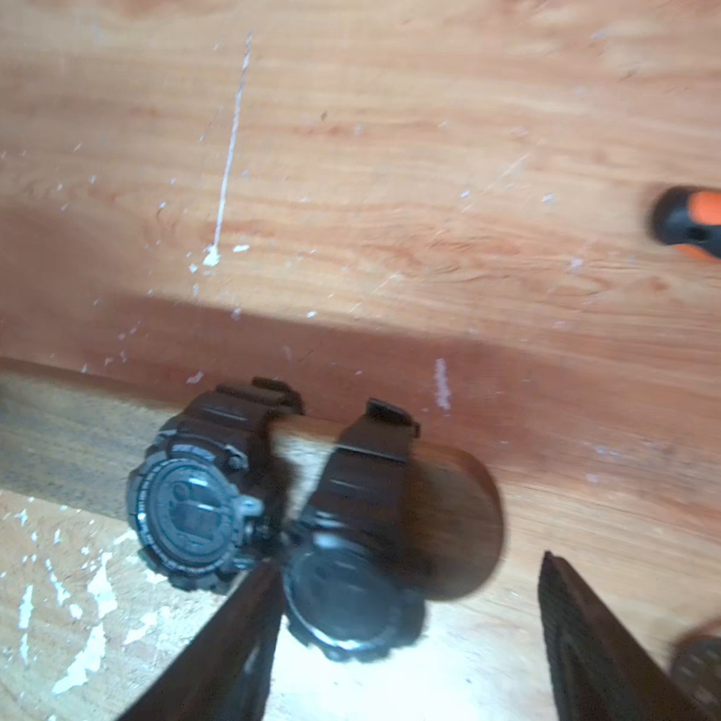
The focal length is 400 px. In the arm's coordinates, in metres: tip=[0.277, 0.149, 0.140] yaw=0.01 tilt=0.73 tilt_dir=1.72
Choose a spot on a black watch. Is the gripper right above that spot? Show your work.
Black watch: pixel (206, 491)
Where the gripper would land: (432, 545)
Offset right in the picture ≈ -0.075 m
Offset up in the picture ≈ 0.017 m
Picture right, in the arm's axes = (cos(yaw), sin(yaw)) = (cos(0.01), sin(0.01)) = (1.000, 0.010)
Picture up, in the arm's axes = (-sin(yaw), cos(yaw)) = (-0.010, 1.000)
Move = offset right × picture right + offset up × picture up = -0.075 × (1.000, 0.010) + 0.017 × (-0.010, 1.000) = (-0.075, 0.016) m
Goal = tip + move = (0.277, 0.149) + (-0.075, 0.016) = (0.202, 0.165) m
Length of the move = √((-0.075)² + 0.016²) = 0.077 m
Lined up (within 0.02 m)? 0.077 ≥ 0.02, so no
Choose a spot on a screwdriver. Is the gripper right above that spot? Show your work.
Screwdriver: pixel (720, 226)
Where the gripper would land: (432, 545)
Offset right in the picture ≈ 0.144 m
Offset up in the picture ≈ 0.136 m
Picture right, in the arm's axes = (cos(yaw), sin(yaw)) = (cos(0.01), sin(0.01)) = (1.000, 0.010)
Picture up, in the arm's axes = (-sin(yaw), cos(yaw)) = (-0.010, 1.000)
Move = offset right × picture right + offset up × picture up = 0.144 × (1.000, 0.010) + 0.136 × (-0.010, 1.000) = (0.143, 0.137) m
Goal = tip + move = (0.277, 0.149) + (0.143, 0.137) = (0.420, 0.286) m
Length of the move = √(0.143² + 0.137²) = 0.198 m
Lined up (within 0.02 m)? 0.198 ≥ 0.02, so no
